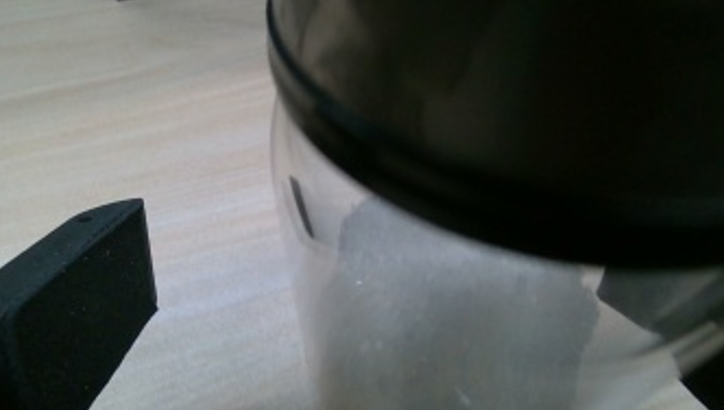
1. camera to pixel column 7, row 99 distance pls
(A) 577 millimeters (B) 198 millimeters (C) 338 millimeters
B
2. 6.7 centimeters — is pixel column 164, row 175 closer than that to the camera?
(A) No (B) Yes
A
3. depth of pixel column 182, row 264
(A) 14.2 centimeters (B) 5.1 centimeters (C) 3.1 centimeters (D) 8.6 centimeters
A
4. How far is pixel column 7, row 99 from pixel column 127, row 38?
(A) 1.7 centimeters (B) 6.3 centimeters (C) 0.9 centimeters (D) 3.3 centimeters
B
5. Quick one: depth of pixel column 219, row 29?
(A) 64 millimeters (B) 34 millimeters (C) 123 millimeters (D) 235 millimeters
D
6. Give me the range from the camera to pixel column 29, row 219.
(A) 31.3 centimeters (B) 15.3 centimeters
B
